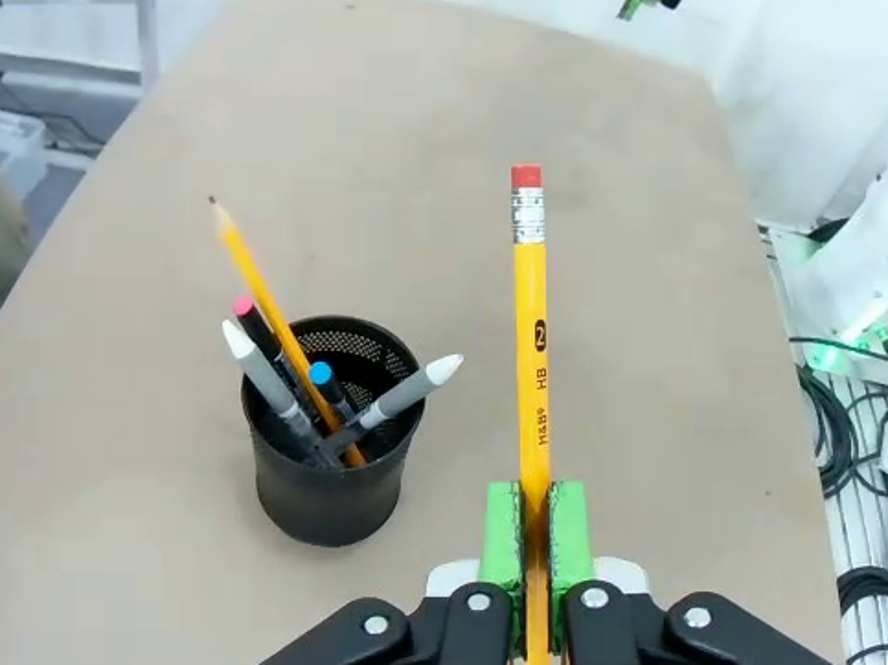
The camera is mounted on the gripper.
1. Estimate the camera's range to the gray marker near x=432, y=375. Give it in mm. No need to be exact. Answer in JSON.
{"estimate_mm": 276}
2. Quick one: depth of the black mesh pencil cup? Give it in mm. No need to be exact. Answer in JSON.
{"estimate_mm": 289}
